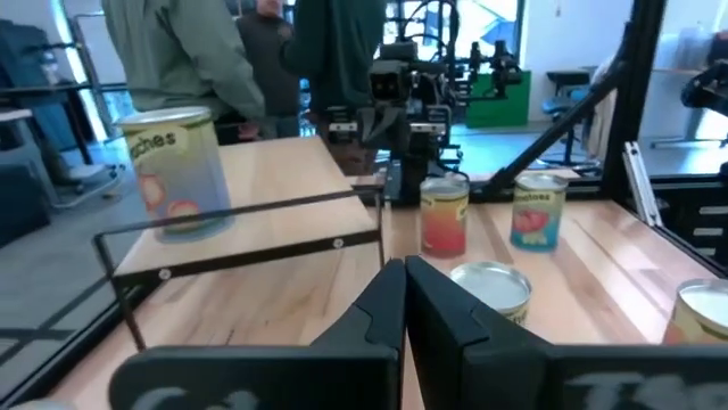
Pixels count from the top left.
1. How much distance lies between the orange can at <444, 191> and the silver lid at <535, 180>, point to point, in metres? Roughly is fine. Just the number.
0.14
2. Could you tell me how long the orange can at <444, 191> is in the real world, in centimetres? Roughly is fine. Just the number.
11
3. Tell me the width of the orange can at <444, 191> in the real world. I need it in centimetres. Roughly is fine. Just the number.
6
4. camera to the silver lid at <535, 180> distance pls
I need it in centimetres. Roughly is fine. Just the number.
51
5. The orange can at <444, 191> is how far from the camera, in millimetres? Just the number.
487
